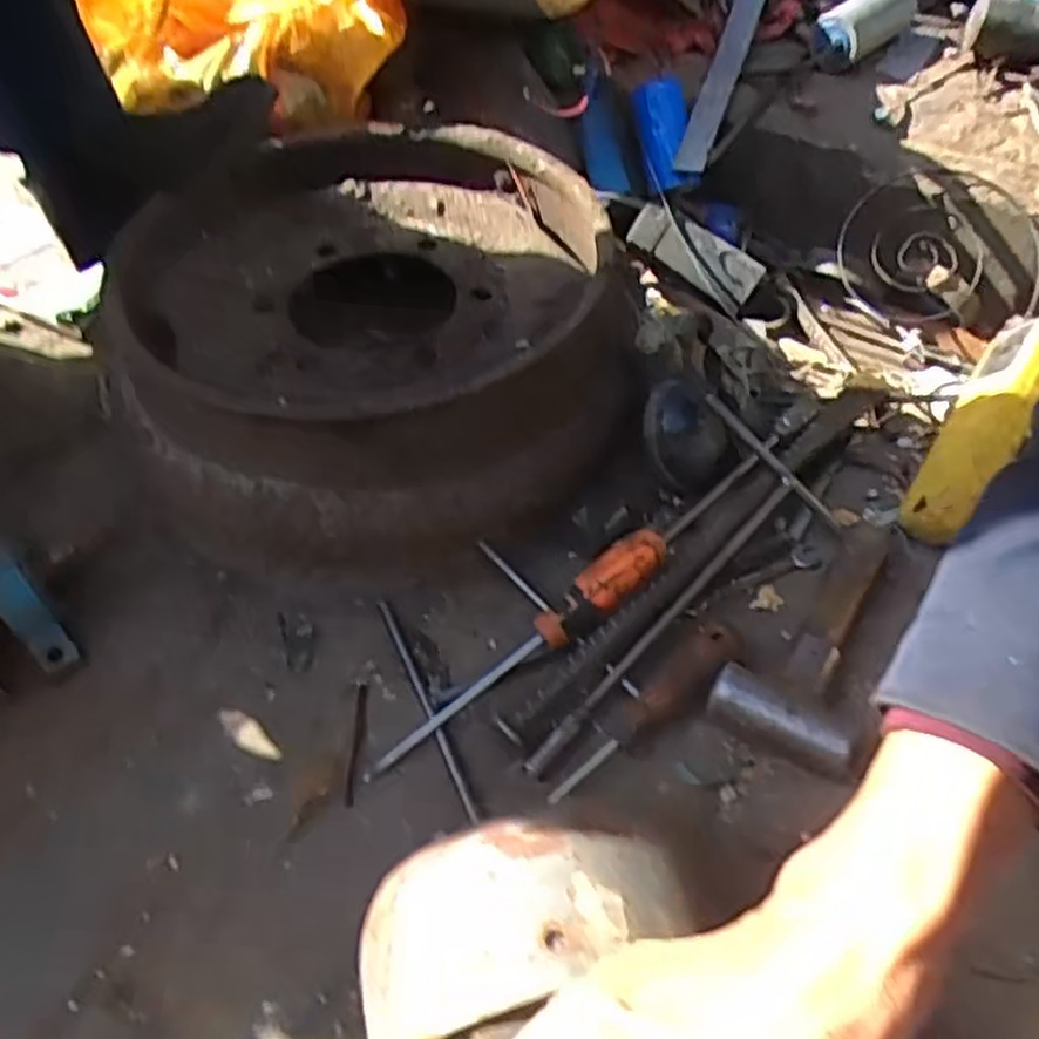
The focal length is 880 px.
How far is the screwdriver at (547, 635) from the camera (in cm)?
59.2
